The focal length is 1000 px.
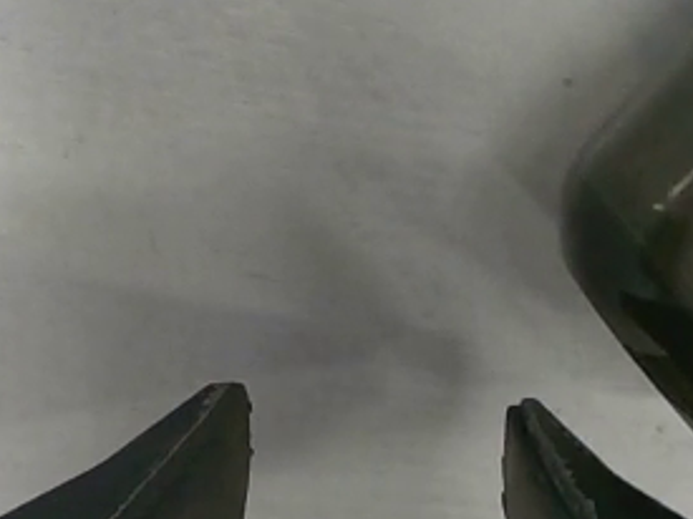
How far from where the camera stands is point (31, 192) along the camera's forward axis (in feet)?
0.473

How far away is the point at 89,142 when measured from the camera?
0.470 feet

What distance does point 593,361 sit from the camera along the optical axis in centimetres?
17.6

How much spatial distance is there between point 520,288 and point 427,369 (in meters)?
0.021

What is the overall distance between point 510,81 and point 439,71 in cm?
1.2

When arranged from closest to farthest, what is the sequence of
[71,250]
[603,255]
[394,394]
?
[603,255], [71,250], [394,394]

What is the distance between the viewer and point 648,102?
12.8cm

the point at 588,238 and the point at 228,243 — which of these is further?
the point at 228,243

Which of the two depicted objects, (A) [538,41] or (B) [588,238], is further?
(A) [538,41]

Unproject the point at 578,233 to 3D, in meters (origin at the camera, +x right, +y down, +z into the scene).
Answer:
(0.031, -0.004, 0.132)

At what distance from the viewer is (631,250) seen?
0.120m

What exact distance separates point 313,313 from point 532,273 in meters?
0.038

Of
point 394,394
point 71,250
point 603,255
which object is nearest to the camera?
point 603,255

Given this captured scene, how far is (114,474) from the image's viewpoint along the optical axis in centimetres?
10.7

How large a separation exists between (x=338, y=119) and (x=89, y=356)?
0.053 m

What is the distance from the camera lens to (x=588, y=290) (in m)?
0.134

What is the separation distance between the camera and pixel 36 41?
0.137 metres

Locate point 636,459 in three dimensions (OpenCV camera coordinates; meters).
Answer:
(0.056, 0.039, 0.186)

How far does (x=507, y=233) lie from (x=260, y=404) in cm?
5.0

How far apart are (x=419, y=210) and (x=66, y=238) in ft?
0.176

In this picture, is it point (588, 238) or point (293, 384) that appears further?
point (293, 384)

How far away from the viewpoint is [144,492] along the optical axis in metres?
0.102

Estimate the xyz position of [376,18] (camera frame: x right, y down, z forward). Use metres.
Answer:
(0.005, -0.035, 0.146)
